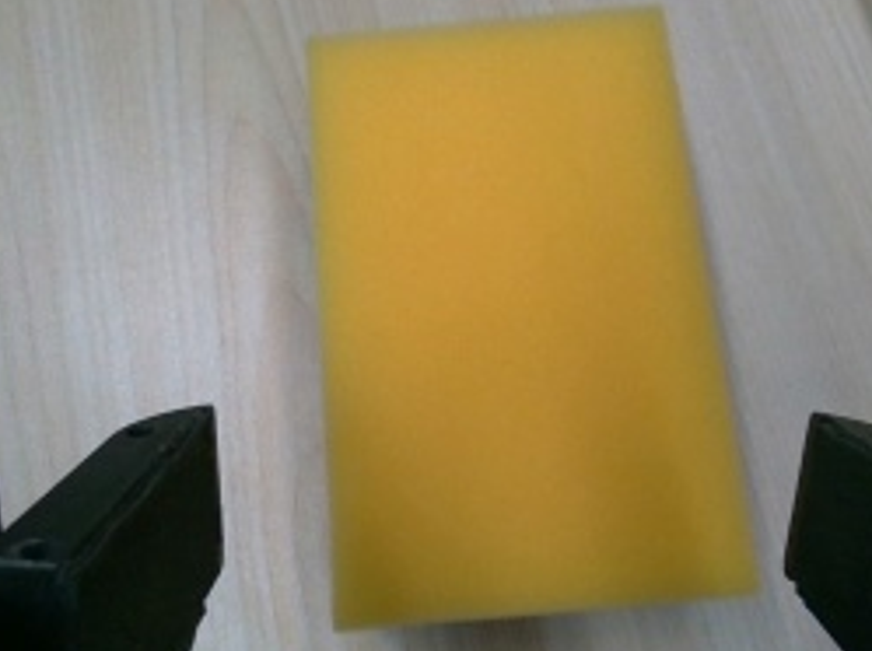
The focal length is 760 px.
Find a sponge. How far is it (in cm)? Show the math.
Position in the image: (527, 302)
Opposite edges: (495, 21), (546, 614)
Size in the image = sqrt((546 - 495)^2 + (614 - 21)^2) = 595 px
Real size ≈ 10.9 cm
Depth = focal length * real size / size in the image = 760 * 10.9 / 595 = 13.9 cm
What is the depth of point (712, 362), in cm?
13.1
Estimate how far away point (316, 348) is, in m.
0.169
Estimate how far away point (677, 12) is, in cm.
18.2
